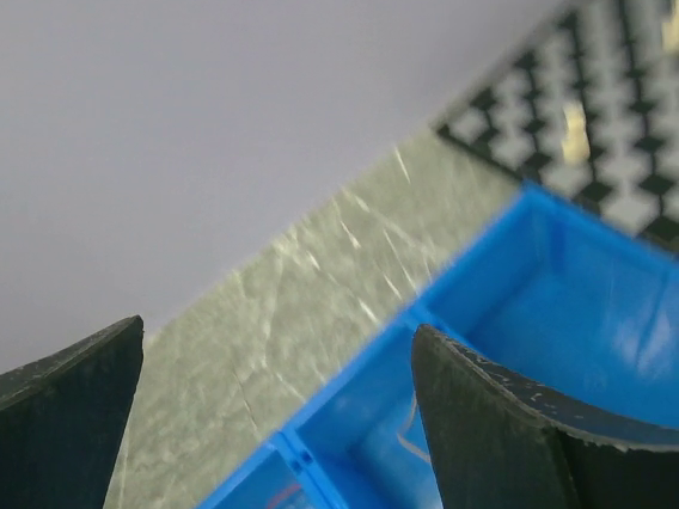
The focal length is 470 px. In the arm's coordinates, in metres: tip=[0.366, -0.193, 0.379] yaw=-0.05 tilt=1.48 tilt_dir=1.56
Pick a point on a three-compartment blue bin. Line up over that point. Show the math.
Three-compartment blue bin: pixel (563, 300)
Going straight down, the gripper lands at: (458, 495)
Offset right in the picture ≈ 0.132 m
Offset up in the picture ≈ 0.164 m
Picture right, in the arm's axes = (cos(yaw), sin(yaw)) = (cos(-0.05), sin(-0.05)) = (0.999, -0.050)
Picture up, in the arm's axes = (-sin(yaw), cos(yaw)) = (0.050, 0.999)
Move = offset right × picture right + offset up × picture up = 0.132 × (0.999, -0.050) + 0.164 × (0.050, 0.999) = (0.140, 0.157) m
Target = tip + move = (0.366, -0.193) + (0.140, 0.157) = (0.506, -0.036) m
Distance to move = √(0.140² + 0.157²) = 0.210 m
Lined up before the move (within 0.02 m)? 0.210 ≥ 0.02, so no
